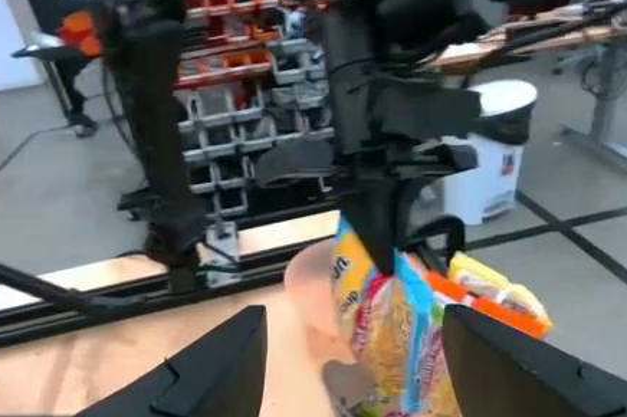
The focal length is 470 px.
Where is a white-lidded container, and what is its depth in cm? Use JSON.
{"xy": [481, 189], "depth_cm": 222.6}
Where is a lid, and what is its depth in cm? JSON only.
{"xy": [509, 95], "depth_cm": 206.4}
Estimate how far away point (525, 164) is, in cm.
278.9
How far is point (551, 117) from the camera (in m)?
3.27
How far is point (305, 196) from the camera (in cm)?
244.9
